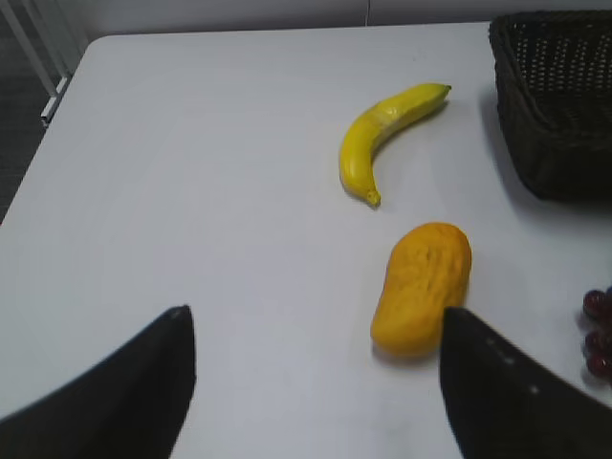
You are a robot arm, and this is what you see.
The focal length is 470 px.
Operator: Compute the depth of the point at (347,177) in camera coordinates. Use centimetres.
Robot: Approximately 43.8 cm
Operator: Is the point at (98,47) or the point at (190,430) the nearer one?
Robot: The point at (190,430)
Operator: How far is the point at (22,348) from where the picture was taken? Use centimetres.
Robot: Approximately 36.3 cm
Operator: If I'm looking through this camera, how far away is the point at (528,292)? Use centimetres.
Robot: Approximately 37.9 cm
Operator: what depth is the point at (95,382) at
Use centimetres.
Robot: Approximately 8.3 cm
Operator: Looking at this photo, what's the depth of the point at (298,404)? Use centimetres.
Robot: Approximately 33.1 cm
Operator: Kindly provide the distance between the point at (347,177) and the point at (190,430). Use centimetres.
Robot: Approximately 24.5 cm
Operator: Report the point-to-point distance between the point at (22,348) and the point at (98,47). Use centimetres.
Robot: Approximately 42.7 cm
